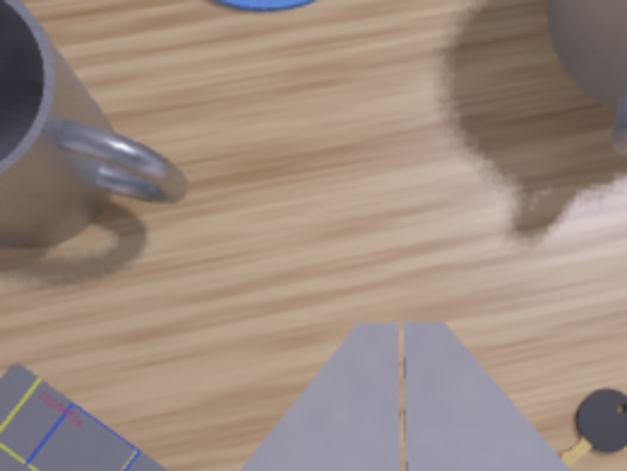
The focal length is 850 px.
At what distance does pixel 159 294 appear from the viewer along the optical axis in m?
0.342

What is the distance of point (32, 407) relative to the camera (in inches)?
13.10

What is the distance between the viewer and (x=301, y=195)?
35.0cm

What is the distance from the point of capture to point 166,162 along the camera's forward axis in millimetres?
284

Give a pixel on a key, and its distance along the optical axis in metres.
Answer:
(604,424), 0.329 metres

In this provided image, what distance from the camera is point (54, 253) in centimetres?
34.5

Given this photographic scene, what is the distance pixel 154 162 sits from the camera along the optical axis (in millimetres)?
279

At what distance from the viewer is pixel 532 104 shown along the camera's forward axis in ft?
1.174

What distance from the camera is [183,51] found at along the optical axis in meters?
0.361
